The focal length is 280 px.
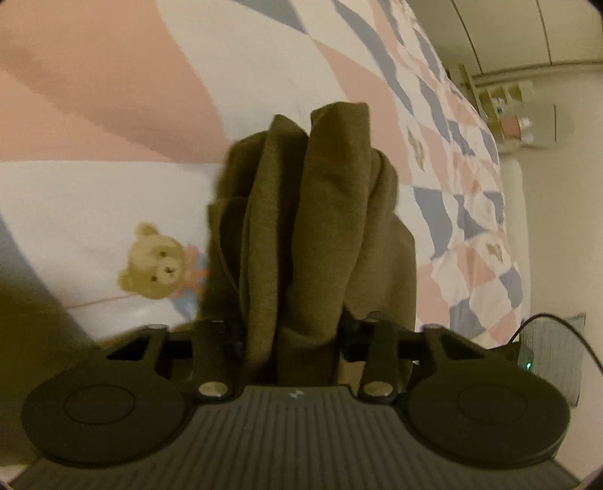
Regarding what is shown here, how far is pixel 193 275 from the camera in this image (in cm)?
11.9

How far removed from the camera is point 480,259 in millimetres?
594

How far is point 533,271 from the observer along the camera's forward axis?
0.98 m

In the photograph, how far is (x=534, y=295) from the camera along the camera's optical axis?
0.95 meters

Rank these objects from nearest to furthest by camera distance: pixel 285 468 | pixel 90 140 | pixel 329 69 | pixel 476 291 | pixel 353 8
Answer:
pixel 285 468 → pixel 90 140 → pixel 329 69 → pixel 353 8 → pixel 476 291

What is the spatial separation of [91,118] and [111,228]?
4.9 centimetres

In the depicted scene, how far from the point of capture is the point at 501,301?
57.8 cm

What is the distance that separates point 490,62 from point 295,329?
2.30m

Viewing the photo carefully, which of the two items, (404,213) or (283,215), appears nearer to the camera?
(283,215)

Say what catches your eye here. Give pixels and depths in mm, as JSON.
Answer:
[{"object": "olive-brown folded garment", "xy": [313, 211], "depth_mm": 106}, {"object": "printed teddy bear", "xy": [162, 264], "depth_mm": 109}, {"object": "bed", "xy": [113, 75], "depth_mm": 91}]

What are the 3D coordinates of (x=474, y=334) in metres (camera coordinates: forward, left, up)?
(0.554, -0.423, -0.227)

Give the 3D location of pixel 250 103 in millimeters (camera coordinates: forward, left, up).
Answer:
(148, 28, 79)

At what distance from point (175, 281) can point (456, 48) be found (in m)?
2.18

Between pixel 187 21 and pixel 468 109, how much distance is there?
3.309 ft

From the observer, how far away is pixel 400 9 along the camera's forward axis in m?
0.51

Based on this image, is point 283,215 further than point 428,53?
No

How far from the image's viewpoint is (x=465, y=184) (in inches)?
26.49

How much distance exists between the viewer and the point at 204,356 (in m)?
0.07
